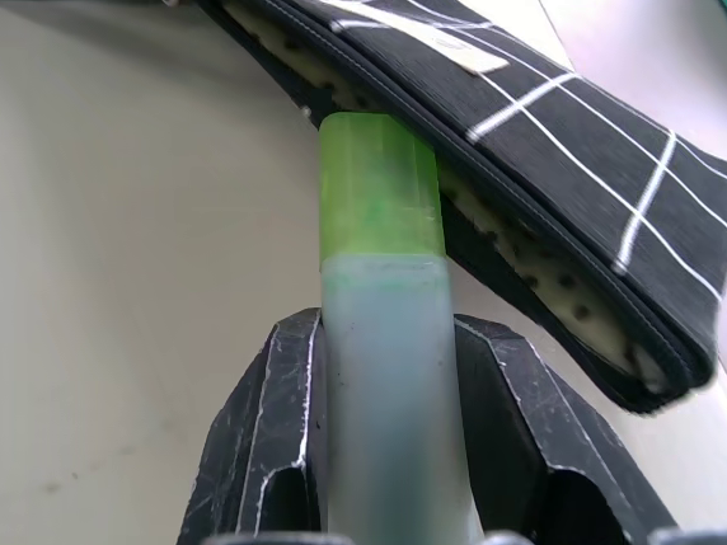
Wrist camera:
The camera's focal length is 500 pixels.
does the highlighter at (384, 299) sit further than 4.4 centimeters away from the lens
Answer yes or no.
Yes.

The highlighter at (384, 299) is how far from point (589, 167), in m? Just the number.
0.052

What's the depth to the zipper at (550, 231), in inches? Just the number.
3.4

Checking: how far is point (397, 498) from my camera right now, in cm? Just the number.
7.8

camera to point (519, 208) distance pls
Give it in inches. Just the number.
3.5

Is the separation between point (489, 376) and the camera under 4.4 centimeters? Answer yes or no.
No.

